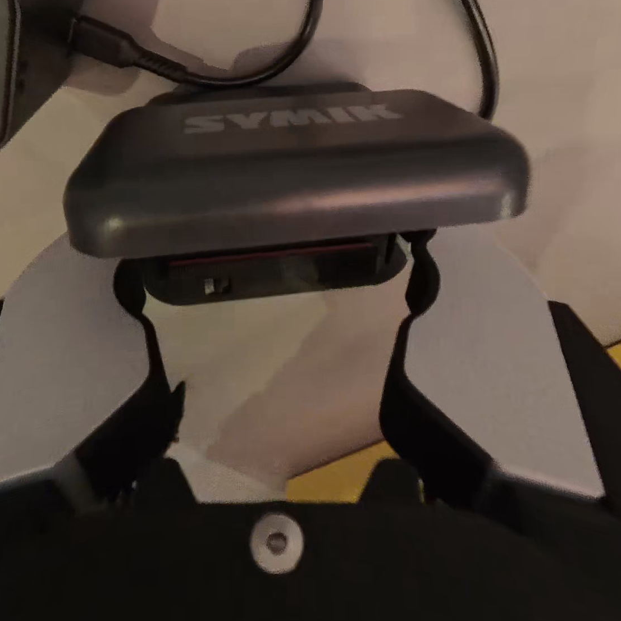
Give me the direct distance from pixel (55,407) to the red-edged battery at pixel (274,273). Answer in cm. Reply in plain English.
Around 6.3cm, point to point.
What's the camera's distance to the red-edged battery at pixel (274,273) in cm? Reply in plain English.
It's about 11.9cm away.
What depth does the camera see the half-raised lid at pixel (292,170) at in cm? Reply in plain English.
Maybe 6.3cm.
